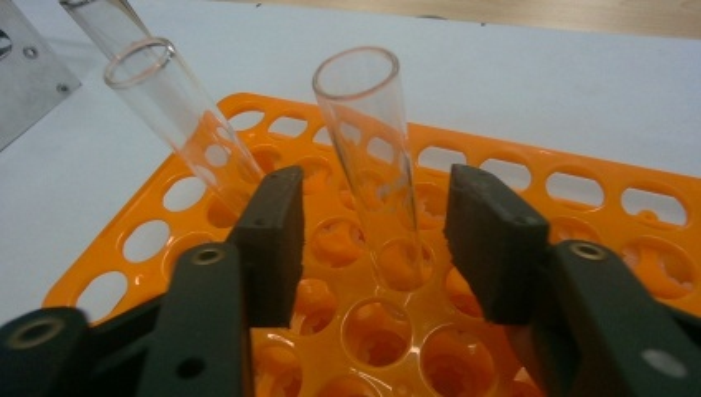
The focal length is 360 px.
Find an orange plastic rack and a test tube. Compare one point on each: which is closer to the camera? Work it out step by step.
Orange plastic rack: pixel (377, 341), depth ≈ 10.1 cm
Test tube: pixel (149, 76), depth ≈ 7.0 cm
Depths: 7.0 < 10.1
Closer to the camera: test tube
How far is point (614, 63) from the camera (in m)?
0.224
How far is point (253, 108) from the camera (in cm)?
16.9
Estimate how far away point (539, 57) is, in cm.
23.7
